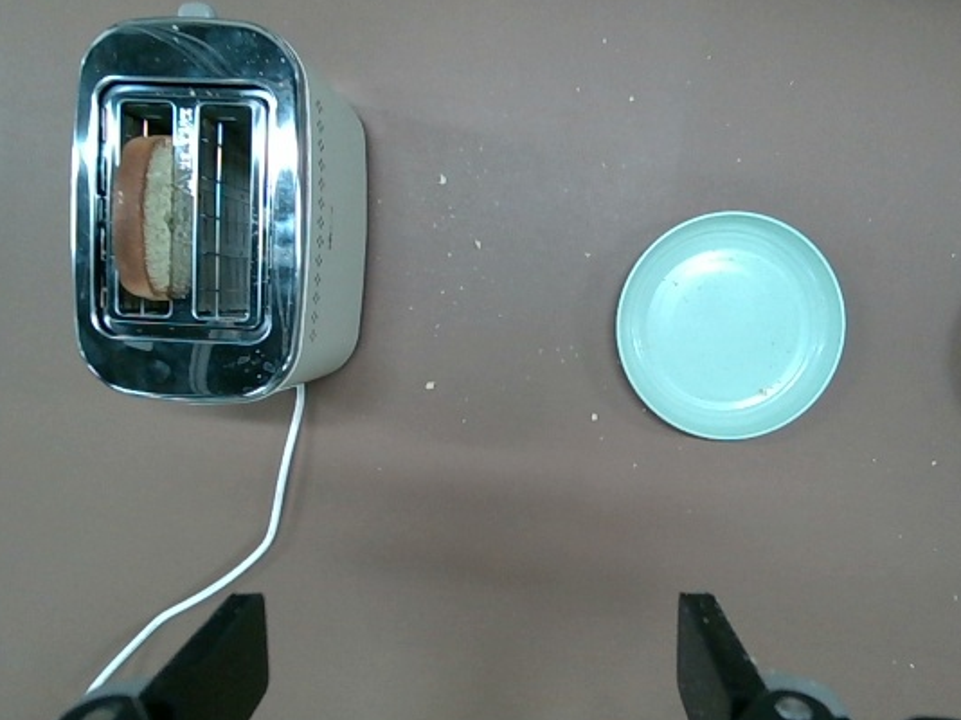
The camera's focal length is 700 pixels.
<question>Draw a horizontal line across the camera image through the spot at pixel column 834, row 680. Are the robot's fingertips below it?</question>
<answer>No.</answer>
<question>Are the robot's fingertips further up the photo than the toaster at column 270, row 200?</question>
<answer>No.</answer>
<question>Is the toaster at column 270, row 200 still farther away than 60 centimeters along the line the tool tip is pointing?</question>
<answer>no</answer>
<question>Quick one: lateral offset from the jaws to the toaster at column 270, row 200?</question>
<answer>Laterally, the toaster at column 270, row 200 lies away from the gripper tips by 14.9 centimeters to the left.</answer>
